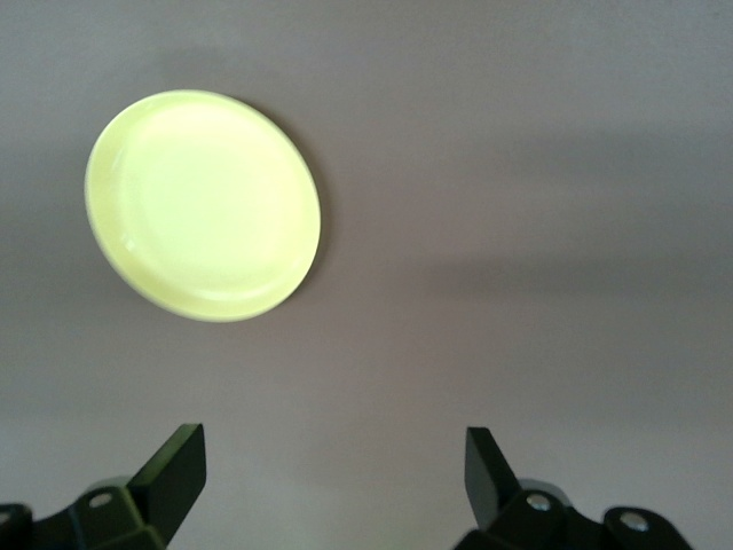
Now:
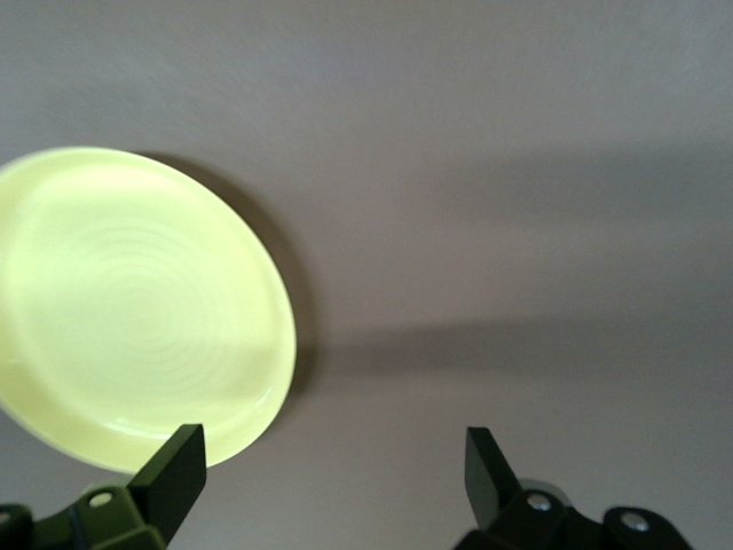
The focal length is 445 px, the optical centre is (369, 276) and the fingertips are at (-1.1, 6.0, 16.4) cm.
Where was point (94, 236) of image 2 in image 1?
[185, 153]
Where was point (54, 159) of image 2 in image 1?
[165, 98]
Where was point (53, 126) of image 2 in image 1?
[163, 75]
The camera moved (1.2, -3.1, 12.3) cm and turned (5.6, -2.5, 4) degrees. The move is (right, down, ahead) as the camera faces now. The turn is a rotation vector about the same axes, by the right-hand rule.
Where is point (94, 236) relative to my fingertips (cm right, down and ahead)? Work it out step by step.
In image 1: (185, 153)
Lens distortion: small
Without the rotation = (185, 153) rotated by (-5.6, 2.5, -4) degrees = (204, 212)
Shift in x = 204 − 94 = 110 px
Pixels from centre = 204 − 369 = -165 px
Depth = (focal length × move right − pixels from centre × move ahead) ÷ shift = (445 × 1.2 − (-165) × 12.3) ÷ 110 = (534 − (-2029.5)) ÷ 110 = 2563.5 ÷ 110 = 23.3 cm
Right of the camera ≈ -14.6 cm
Down from the camera ≈ -2.1 cm
Offset = (right, down, depth) − fingertips = (-14.6, -2.1, 23.3) − (-1.1, 6.0, 16.4) = (-13.5, -8.1, 6.9) cm
Would the fingertips close on that exact spot? no
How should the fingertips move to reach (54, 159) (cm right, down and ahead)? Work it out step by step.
In image 1: (165, 98)
Lens distortion: small
Without the rotation = (165, 98) rotated by (-5.6, 2.5, -4) degrees = (184, 163)
Shift in x = 184 − 54 = 130 px
Pixels from centre = 184 − 369 = -185 px
Depth = (focal length × move right − pixels from centre × move ahead) ÷ shift = (445 × 1.2 − (-185) × 12.3) ÷ 130 = (534 − (-2275.5)) ÷ 130 = 2809.5 ÷ 130 = 21.6 cm
Right of the camera ≈ -15.5 cm
Down from the camera ≈ -5.8 cm
Offset = (right, down, depth) − fingertips = (-15.5, -5.8, 21.6) − (-1.1, 6.0, 16.4) = (-14.4, -11.8, 5.2) cm
Would the fingertips close on that exact spot? no
